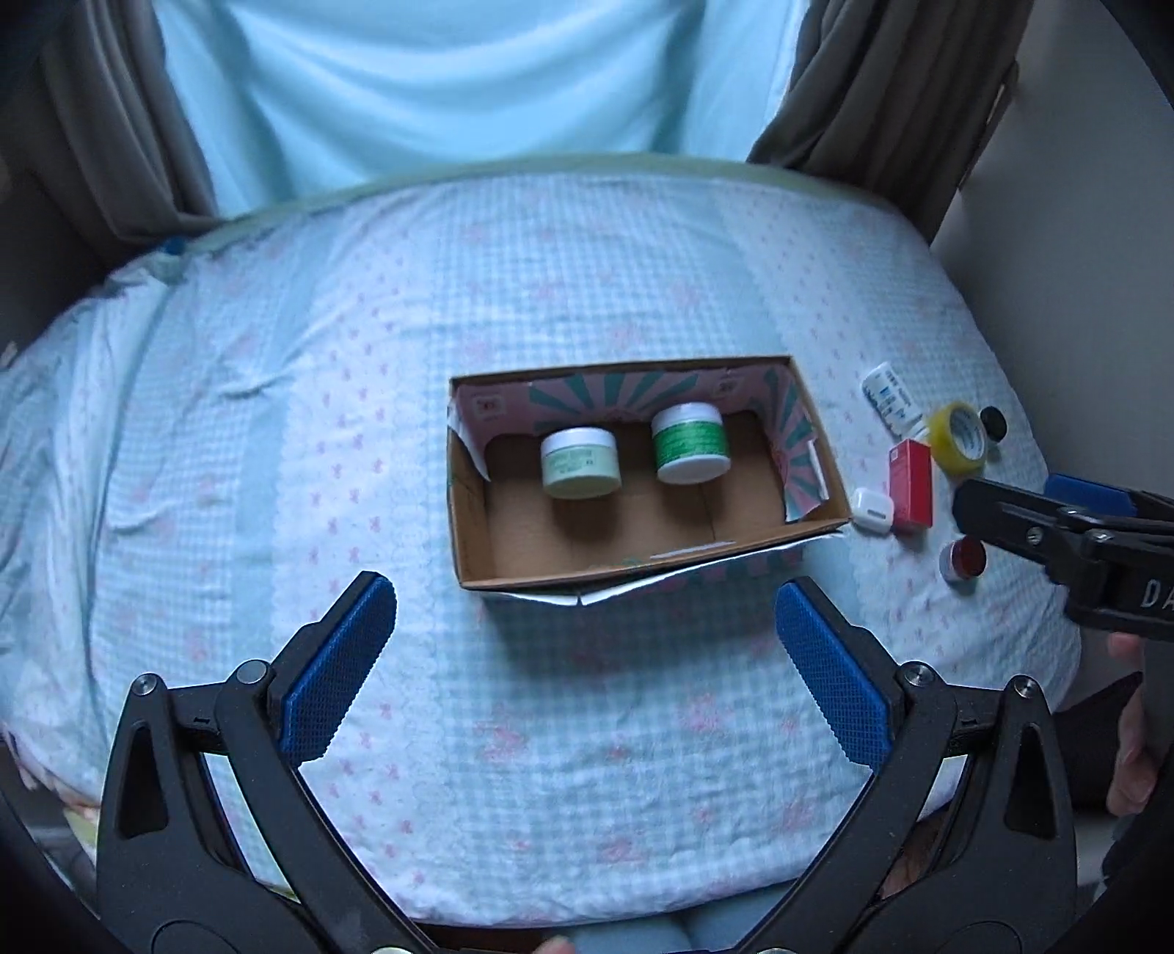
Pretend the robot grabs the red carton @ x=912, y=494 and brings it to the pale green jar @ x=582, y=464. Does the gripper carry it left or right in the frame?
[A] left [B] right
A
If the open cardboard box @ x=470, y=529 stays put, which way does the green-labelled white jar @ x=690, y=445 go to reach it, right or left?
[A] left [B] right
A
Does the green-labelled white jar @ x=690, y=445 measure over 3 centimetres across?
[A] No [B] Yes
B
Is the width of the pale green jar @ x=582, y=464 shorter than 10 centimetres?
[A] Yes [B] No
A
